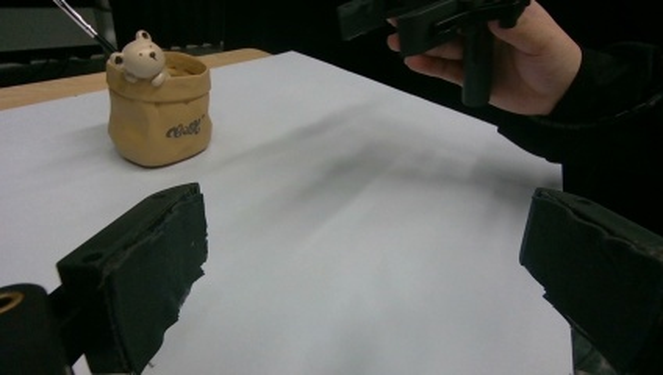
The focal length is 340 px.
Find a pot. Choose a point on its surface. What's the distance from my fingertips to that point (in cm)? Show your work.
Where the fingertips would meet: pixel (360, 210), depth ≈ 11.4 cm
Pot: pixel (160, 110), depth ≈ 26.4 cm
Ahead = object depth - fingertip depth = 26.4 - 11.4 = 15.0 cm
Right of the fingertips ≈ -14.4 cm
Down from the fingertips ≈ -6.8 cm
Straight-line distance = √(ahead² + right² + down²) = √(15.0² + (-14.4)² + (-6.8)²) = 21.9 cm
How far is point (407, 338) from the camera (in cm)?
20.7
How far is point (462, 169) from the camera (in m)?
0.405
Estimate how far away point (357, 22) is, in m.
0.262
